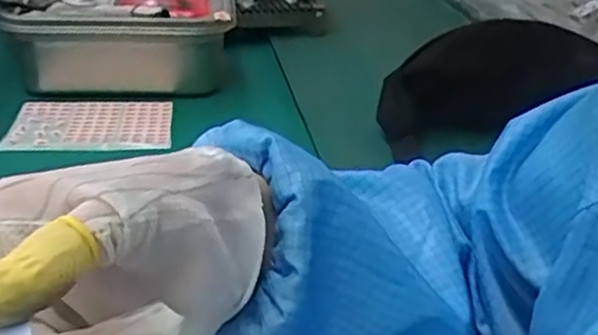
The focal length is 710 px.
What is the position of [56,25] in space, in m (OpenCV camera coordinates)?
(-0.247, -0.145, 0.722)

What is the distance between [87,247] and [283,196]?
3.73 inches

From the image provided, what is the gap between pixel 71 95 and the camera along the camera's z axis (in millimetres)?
759

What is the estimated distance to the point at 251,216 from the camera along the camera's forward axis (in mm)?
265

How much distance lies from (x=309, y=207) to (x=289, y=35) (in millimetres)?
749

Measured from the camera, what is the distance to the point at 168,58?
769mm

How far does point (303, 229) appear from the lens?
0.273 meters

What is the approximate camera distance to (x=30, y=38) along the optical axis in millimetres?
724

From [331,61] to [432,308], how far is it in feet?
2.861

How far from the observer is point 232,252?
0.265 metres

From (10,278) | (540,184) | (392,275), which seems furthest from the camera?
(540,184)

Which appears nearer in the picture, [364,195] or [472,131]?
[364,195]

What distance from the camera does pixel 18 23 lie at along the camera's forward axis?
723 millimetres

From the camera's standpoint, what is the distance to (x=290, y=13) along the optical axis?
963mm

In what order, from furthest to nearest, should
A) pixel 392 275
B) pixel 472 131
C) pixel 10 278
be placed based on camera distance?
pixel 472 131 > pixel 392 275 > pixel 10 278

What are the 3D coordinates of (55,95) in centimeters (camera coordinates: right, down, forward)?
(-26.1, -7.7, 75.8)

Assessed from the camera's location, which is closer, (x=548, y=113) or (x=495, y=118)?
(x=548, y=113)

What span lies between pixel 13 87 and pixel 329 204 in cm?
55.8

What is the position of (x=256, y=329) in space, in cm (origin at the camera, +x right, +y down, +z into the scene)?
(-1.7, 6.4, 28.1)

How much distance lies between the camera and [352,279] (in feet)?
0.990

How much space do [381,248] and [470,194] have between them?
0.394ft

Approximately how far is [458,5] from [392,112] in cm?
48.7

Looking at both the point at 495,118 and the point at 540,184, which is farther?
the point at 495,118
